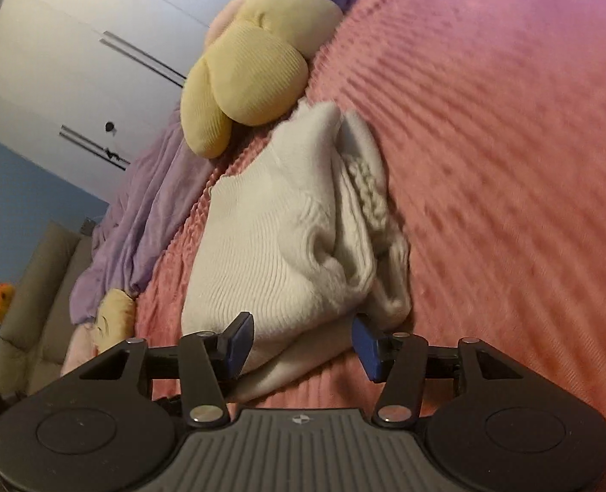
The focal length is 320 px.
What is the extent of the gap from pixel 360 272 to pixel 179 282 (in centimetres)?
47.9

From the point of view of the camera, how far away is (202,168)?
2.067ft

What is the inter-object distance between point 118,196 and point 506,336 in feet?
4.438

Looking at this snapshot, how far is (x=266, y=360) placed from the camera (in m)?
0.194

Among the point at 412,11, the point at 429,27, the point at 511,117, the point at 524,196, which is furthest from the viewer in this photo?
the point at 412,11

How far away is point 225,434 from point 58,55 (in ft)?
8.294

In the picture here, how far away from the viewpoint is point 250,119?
46.2 centimetres

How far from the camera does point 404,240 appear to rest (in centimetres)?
18.2

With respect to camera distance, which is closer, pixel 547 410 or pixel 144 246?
pixel 547 410

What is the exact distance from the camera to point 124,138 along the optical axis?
197.5 cm

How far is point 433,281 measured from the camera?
0.156m

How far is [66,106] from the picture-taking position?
65.95 inches

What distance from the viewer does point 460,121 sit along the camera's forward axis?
18.1 centimetres

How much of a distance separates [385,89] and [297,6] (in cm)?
31.6

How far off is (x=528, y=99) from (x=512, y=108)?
0.50 inches

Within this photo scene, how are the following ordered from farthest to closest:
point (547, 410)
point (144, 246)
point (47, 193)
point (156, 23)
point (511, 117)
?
point (47, 193) → point (156, 23) → point (144, 246) → point (511, 117) → point (547, 410)

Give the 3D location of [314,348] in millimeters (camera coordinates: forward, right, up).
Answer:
(182, 7, -60)

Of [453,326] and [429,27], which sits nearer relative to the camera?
[453,326]

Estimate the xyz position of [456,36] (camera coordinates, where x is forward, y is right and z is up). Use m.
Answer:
(0.211, 0.135, 0.183)

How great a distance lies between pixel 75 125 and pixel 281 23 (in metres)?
2.206

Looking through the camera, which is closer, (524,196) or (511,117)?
(524,196)

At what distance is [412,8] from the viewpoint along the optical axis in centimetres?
28.6

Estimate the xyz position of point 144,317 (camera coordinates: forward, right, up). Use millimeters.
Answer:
(652, -359, -162)
